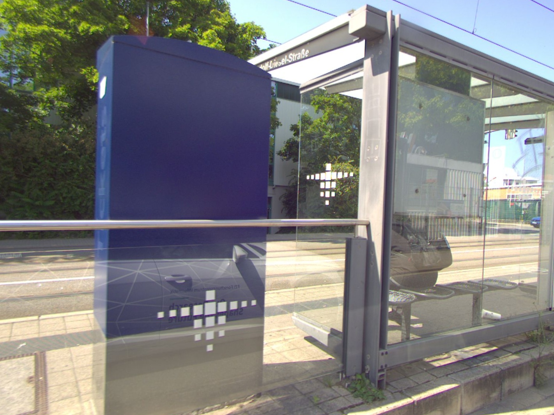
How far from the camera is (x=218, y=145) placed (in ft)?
6.95

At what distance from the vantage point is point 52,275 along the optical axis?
6.03m

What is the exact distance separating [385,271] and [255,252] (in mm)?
1460

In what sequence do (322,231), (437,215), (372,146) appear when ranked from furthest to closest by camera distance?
(322,231) > (437,215) > (372,146)

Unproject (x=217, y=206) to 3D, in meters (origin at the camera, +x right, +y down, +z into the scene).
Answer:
(-0.33, 0.00, 2.15)

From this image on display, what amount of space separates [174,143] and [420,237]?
2.23 metres

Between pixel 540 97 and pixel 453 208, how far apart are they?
1.65 m

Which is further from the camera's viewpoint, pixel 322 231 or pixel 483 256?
pixel 322 231

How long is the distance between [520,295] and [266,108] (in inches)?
181

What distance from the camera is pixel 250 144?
2229mm

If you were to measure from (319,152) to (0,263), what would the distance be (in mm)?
17655

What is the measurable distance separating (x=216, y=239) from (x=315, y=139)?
2033 centimetres

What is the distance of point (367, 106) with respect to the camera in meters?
2.54

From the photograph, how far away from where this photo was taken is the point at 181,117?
79.1 inches

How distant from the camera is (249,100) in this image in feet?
7.24

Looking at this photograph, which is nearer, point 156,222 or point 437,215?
point 156,222

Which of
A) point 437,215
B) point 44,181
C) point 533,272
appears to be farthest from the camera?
point 44,181

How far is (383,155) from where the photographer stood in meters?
2.47

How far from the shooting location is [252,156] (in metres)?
2.23

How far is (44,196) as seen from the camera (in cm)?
1369

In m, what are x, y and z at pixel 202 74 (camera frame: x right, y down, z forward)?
(-0.40, -0.69, 2.08)

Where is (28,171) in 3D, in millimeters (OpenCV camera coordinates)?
(-8721, -1218, 13224)

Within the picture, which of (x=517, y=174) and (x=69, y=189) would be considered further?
(x=69, y=189)
